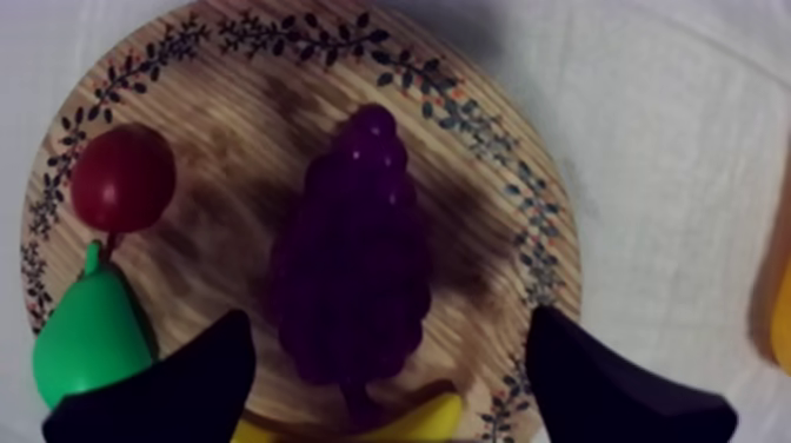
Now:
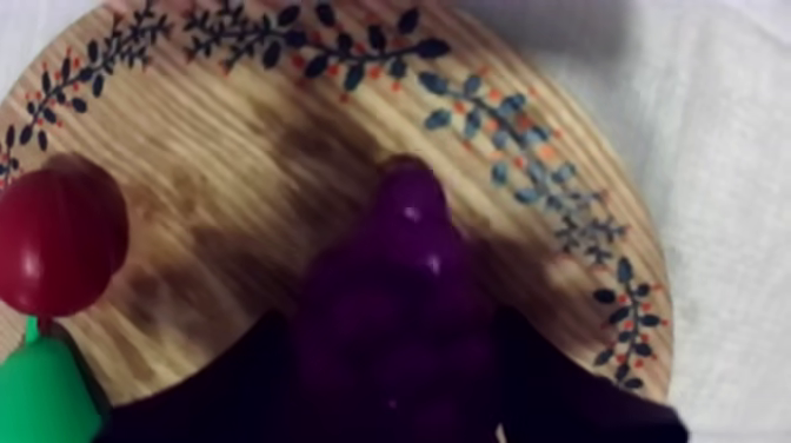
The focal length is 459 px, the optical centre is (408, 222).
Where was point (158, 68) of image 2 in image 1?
[201, 60]
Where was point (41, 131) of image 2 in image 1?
[107, 109]
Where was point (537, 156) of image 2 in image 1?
[450, 96]
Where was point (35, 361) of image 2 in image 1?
[93, 287]
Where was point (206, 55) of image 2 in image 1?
[235, 50]
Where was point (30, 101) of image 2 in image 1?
[97, 88]
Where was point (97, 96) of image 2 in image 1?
[154, 80]
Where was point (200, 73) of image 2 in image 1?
[231, 61]
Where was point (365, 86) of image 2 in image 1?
[339, 62]
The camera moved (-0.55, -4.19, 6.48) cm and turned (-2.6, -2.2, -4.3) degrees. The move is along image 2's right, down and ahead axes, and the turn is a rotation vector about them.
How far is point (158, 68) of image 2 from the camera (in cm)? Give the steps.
Same point in image 1: (201, 60)
Lens distortion: too large to triangulate
Depth by eye ≈ 11.7 cm
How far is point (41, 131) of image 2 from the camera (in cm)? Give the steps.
Same point in image 1: (107, 109)
Lens distortion: too large to triangulate
Depth by eye ≈ 12.0 cm
